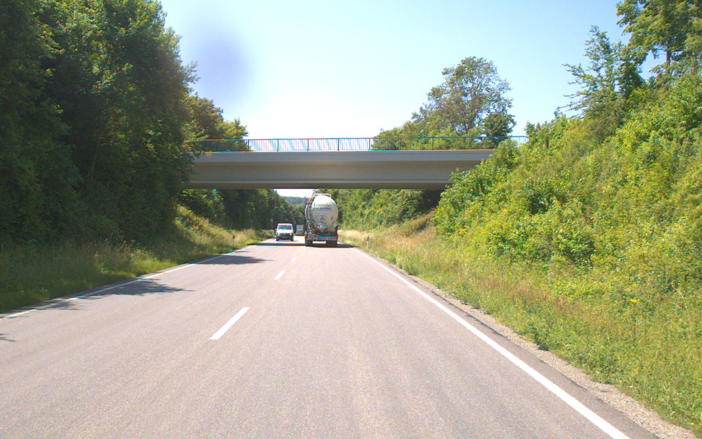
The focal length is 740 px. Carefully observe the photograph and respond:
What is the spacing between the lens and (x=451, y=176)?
2339 inches

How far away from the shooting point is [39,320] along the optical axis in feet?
40.1

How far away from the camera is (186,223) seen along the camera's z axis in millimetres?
61527

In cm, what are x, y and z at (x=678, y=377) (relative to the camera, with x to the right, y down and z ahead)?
(299, 137, 677)

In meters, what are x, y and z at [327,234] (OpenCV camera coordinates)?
(-1.78, 1.10, 55.97)

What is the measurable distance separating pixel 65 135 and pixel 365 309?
1866 centimetres

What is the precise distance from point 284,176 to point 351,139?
6669 mm

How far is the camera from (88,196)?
34.1 meters

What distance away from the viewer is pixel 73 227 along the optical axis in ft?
98.0

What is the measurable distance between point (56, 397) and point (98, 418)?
1.07 metres

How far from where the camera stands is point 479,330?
36.2 feet

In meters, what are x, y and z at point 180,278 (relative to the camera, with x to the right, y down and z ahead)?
(-5.01, 1.65, 21.87)

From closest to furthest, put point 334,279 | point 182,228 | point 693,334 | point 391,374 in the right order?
1. point 391,374
2. point 693,334
3. point 334,279
4. point 182,228

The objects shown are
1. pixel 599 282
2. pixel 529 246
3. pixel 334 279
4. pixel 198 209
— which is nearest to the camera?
pixel 599 282

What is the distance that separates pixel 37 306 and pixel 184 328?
4711mm

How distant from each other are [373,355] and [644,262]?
39.4 ft

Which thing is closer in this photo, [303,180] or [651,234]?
[651,234]

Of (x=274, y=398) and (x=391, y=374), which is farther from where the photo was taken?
(x=391, y=374)

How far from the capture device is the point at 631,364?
820cm

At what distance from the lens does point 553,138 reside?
146ft

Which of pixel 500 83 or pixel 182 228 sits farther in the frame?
pixel 500 83

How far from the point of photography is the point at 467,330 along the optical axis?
1108 cm

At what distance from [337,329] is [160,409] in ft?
16.7
